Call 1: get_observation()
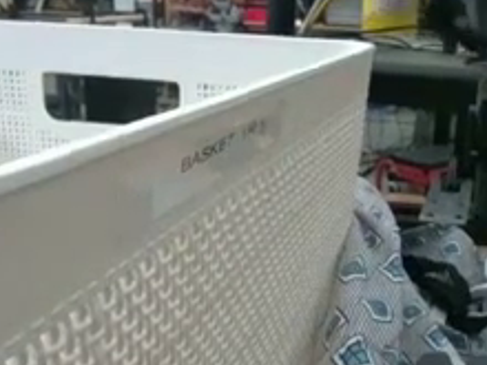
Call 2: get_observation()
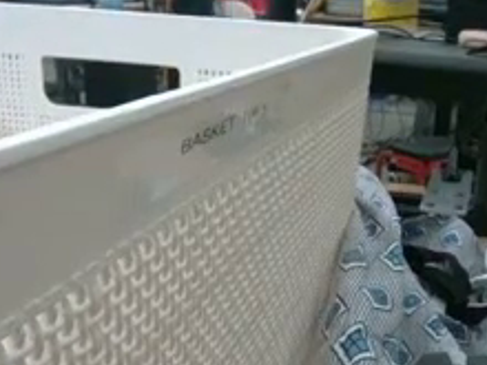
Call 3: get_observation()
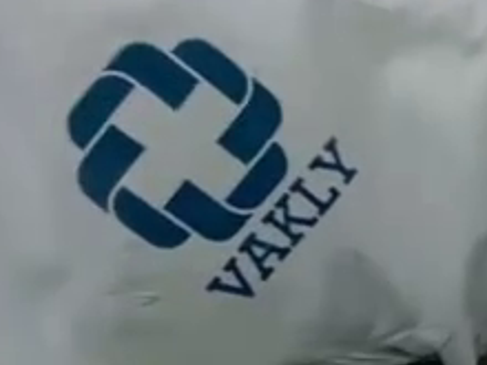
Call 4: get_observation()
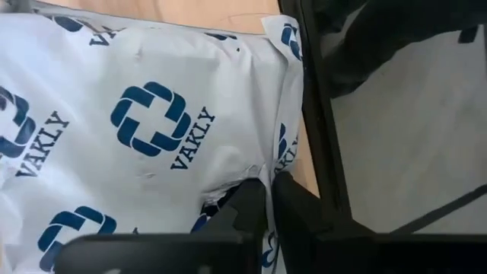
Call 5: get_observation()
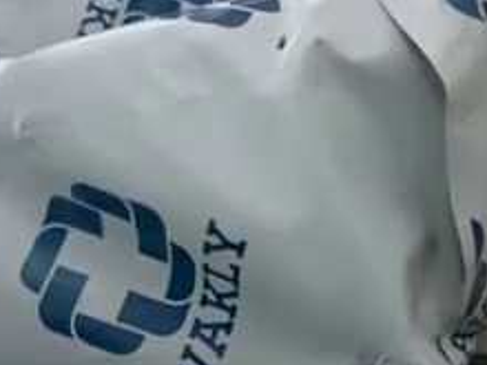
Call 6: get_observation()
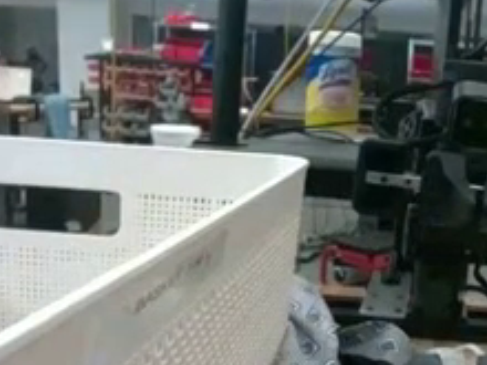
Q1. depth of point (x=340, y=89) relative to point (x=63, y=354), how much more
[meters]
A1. 1.315

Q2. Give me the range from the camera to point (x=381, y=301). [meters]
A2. 0.766

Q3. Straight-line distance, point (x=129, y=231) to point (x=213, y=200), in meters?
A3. 0.052

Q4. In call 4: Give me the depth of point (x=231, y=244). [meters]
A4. 0.034

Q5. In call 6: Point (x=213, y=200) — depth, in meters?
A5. 0.395

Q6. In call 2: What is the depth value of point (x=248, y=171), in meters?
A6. 0.177

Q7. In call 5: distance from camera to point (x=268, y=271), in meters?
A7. 0.094

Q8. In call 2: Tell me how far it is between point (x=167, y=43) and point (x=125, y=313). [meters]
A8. 0.288

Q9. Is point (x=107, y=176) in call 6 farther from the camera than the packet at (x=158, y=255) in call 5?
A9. Yes

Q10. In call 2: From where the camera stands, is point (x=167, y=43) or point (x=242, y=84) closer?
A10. point (x=242, y=84)

